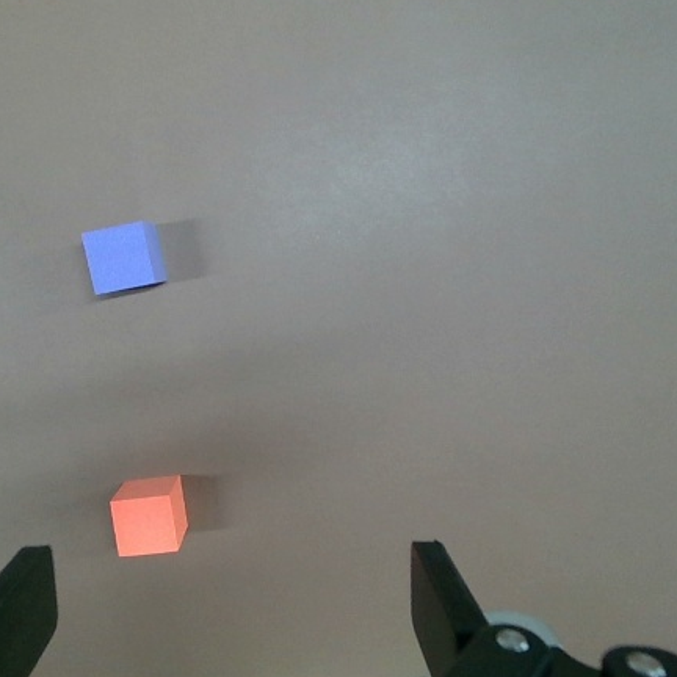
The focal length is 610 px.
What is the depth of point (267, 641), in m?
0.692
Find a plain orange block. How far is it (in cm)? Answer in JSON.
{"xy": [146, 506], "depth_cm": 60.8}
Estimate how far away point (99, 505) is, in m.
0.674
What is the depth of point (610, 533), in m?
0.663
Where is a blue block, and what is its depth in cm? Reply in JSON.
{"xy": [124, 253], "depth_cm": 57.6}
